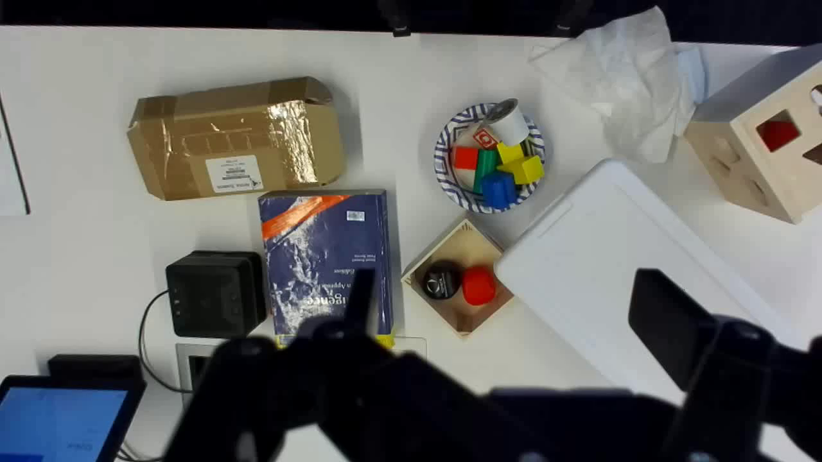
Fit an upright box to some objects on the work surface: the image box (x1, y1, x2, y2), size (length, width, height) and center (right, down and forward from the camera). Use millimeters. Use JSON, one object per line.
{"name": "brown cardboard box", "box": [128, 77, 344, 200], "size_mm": [291, 147, 73], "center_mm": [-247, -130, 680]}

